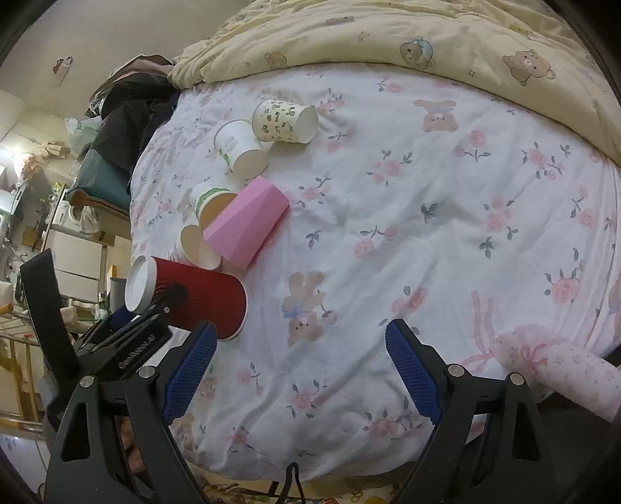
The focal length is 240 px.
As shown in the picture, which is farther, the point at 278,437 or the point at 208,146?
the point at 208,146

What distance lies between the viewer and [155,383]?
6.4 centimetres

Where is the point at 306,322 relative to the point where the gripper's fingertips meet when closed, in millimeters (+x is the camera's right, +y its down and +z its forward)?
(4, 26, 99)

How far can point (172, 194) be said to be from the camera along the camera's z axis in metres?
0.437

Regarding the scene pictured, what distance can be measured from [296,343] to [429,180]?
0.677ft

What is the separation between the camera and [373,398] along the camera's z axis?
0.173 metres

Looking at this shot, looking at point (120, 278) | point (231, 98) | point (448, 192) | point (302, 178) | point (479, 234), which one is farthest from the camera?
point (120, 278)

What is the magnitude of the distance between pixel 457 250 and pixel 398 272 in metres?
0.057

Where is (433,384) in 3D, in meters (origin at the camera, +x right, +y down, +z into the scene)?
(0.045, 0.043, 0.063)

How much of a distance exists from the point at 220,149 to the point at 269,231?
0.161 m

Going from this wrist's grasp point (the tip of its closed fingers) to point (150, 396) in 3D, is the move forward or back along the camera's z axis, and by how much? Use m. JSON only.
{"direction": "back", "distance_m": 0.072}

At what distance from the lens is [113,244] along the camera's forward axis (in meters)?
0.987

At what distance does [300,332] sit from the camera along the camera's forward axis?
228mm

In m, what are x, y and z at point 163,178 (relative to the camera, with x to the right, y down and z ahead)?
(-0.327, -0.191, 0.480)

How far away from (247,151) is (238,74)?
1.145ft

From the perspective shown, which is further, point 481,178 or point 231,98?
point 231,98

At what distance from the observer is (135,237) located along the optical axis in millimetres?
464

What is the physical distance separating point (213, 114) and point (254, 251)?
1.358 ft

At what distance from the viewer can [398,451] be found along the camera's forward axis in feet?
0.465

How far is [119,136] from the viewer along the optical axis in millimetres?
579

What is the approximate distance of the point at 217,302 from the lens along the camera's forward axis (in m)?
0.241

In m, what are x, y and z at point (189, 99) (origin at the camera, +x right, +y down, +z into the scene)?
(-0.381, -0.543, 0.617)

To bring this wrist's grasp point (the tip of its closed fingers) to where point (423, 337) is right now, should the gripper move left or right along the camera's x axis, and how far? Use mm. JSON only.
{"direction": "right", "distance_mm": 99}

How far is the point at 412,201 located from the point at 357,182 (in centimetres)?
6.6

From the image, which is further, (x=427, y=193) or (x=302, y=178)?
(x=302, y=178)

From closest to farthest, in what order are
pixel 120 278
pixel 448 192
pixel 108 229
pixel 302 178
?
pixel 448 192, pixel 302 178, pixel 108 229, pixel 120 278

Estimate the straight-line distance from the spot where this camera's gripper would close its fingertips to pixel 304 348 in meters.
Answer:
0.104
